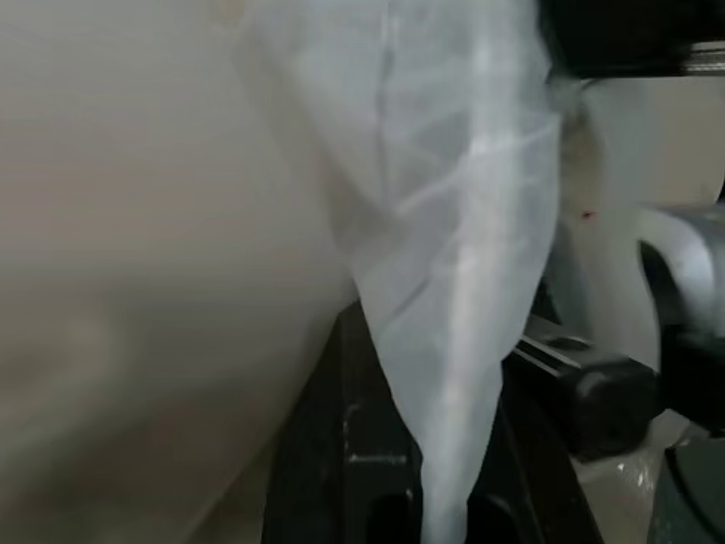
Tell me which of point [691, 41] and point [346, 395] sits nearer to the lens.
Point [346, 395] sits closer.
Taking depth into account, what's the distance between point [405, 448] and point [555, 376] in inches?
It's about 0.9 inches.
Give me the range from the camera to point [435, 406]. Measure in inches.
I'd say 2.4 inches.
